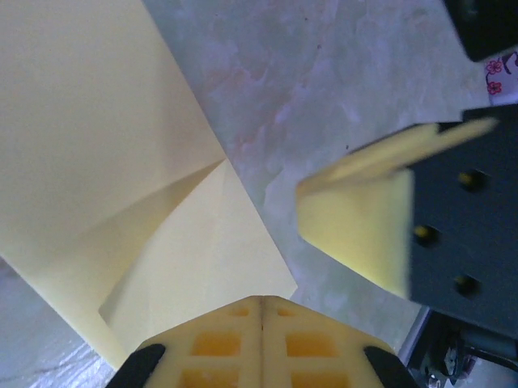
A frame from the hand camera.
What is the Euclidean distance from the gripper fingertips to the paper at [108, 141]?
1. 0.156 m
2. 0.088 m
-> 2
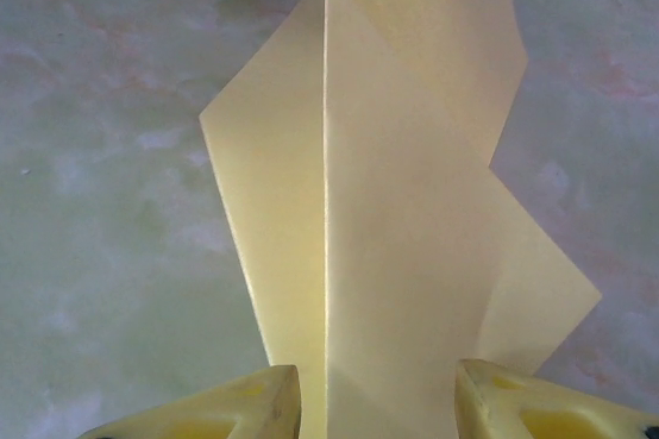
What is the Euclidean distance from the gripper fingertips to the paper at [394, 262]?
1. 0.028 m
2. 0.106 m
3. 0.068 m
4. 0.044 m
-> 1
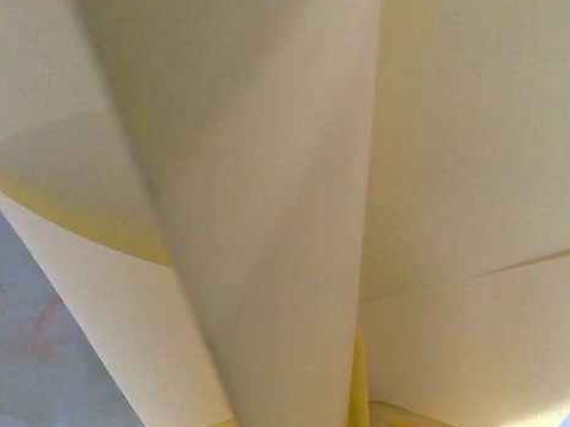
What is the Euclidean distance from the gripper fingertips to the paper at [536, 112]?
1. 0.063 m
2. 0.038 m
-> 1
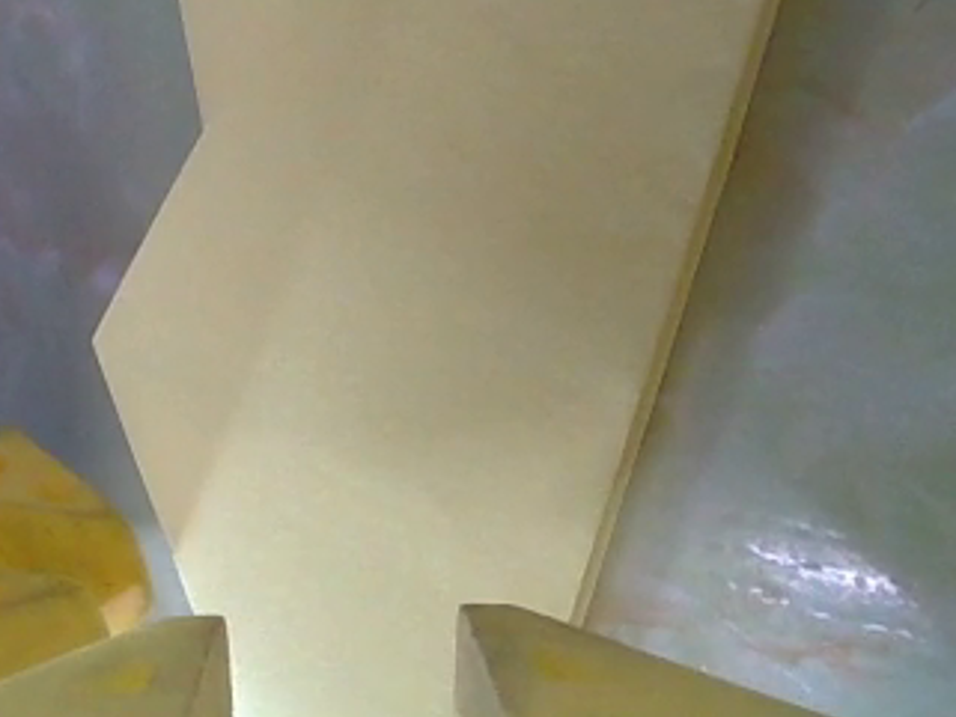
What is the Euclidean distance from the gripper fingertips to the paper at [388, 328]?
1. 0.076 m
2. 0.039 m
-> 2
